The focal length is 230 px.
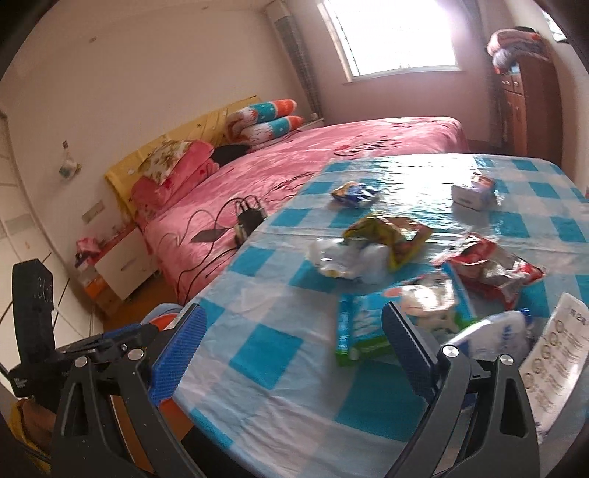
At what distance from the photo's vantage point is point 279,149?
1.557 m

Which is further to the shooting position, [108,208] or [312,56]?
[312,56]

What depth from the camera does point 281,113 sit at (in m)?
2.006

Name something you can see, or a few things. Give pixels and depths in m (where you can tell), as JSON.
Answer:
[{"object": "small carton", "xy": [475, 191], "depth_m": 0.224}, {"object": "blue-and-white checked cloth", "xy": [265, 353], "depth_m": 0.189}, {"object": "small blue packet", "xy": [353, 193], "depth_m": 0.351}, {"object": "yellow wrapper", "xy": [390, 235], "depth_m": 0.216}, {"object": "white carton", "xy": [552, 349]}, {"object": "red wrapper", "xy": [490, 268], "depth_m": 0.144}]

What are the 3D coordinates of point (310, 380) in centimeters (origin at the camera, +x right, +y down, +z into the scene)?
(1.1, 10.8, 15.5)

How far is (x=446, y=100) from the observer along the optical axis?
1.640m

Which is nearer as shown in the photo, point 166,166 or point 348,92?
point 166,166

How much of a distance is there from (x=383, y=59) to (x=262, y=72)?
1.528 metres

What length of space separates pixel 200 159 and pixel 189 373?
5.632 ft

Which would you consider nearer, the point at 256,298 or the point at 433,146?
the point at 256,298

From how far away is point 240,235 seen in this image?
22.97 inches

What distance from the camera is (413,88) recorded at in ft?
5.953

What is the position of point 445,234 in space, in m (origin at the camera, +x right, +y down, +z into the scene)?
(0.175, -0.010, 0.226)

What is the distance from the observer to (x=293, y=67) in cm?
242.1

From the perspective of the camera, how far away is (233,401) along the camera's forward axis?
0.154 metres

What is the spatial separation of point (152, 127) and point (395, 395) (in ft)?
7.973

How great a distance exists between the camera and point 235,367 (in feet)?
0.604

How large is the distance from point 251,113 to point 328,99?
137.1 centimetres
